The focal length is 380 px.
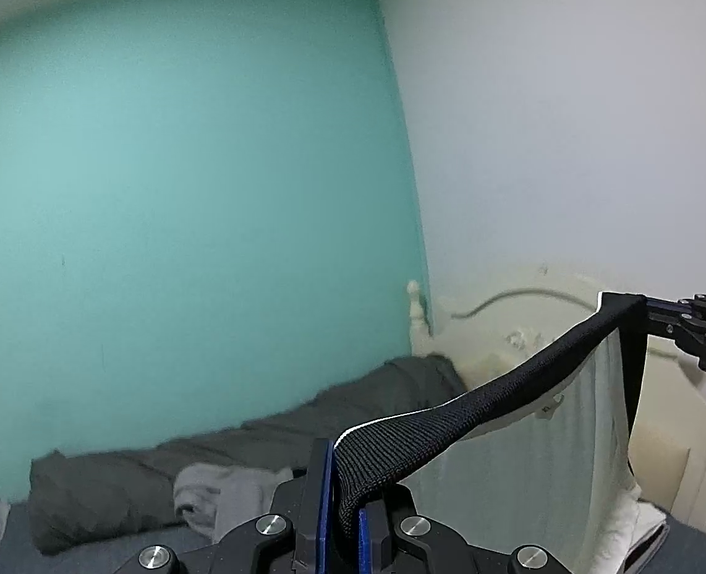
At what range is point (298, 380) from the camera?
1435 mm

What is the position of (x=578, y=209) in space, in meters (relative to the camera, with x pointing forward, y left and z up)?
(0.821, -0.561, 0.216)

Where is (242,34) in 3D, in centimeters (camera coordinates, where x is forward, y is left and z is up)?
(126.8, 43.1, 106.9)

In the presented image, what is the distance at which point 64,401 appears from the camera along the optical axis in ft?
3.174

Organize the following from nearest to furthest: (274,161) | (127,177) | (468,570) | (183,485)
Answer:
1. (468,570)
2. (183,485)
3. (127,177)
4. (274,161)

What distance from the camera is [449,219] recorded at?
1254mm

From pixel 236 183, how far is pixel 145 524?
1.176m

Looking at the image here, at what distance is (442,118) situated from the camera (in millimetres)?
1202

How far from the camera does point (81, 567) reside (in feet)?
2.108

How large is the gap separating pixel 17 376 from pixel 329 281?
4.052 feet

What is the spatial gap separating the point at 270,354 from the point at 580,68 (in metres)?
1.369

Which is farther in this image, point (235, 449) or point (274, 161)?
point (274, 161)

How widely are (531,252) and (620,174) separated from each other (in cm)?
35.2

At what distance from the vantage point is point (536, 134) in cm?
88.8

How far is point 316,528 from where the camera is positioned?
70 millimetres

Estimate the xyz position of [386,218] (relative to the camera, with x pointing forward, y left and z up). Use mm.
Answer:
(1609, -142, 295)

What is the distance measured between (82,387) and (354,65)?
5.520 feet

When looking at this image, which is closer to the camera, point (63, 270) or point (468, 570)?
point (468, 570)

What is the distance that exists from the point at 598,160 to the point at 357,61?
118.4 centimetres

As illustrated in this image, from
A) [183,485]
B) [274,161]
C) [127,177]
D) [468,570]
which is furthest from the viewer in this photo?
[274,161]

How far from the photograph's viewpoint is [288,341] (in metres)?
1.413

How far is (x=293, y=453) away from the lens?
1123 mm

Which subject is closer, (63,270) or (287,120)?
(63,270)
